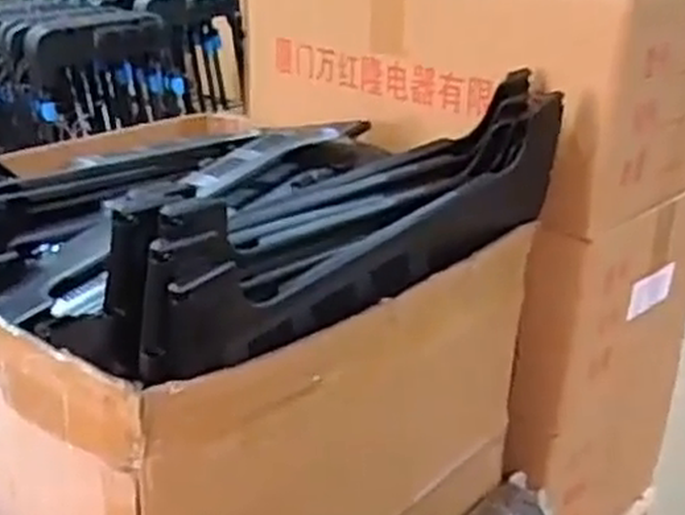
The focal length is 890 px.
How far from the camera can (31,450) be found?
0.754 m

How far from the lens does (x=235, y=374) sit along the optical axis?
67.0 centimetres

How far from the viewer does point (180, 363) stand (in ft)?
2.074

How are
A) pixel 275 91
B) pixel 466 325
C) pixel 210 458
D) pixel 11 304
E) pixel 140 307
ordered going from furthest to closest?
1. pixel 275 91
2. pixel 466 325
3. pixel 11 304
4. pixel 210 458
5. pixel 140 307

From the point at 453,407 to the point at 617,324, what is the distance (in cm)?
27.2

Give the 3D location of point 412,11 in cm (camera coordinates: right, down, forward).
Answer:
(7.9, -28.0, 103.6)

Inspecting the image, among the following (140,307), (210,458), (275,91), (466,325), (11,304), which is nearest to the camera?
(140,307)

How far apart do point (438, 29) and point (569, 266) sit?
301mm

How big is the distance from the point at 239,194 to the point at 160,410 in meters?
0.357

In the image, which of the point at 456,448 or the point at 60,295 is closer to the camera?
the point at 60,295

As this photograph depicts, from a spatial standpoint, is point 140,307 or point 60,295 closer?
point 140,307

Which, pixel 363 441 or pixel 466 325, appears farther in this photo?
pixel 466 325

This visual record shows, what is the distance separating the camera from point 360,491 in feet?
2.775

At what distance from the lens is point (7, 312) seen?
2.495ft

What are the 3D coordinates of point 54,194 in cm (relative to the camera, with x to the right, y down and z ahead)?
(-33.0, -7.2, 100.7)

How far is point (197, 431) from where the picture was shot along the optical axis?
671mm

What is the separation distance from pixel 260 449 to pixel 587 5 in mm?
545

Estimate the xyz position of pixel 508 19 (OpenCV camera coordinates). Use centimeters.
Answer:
(17.5, -25.1, 96.9)

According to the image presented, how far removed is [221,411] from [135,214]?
16.9 cm

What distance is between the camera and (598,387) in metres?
1.114

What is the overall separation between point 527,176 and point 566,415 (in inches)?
13.38

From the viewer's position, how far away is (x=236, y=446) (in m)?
0.702

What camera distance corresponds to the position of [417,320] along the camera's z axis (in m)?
0.823
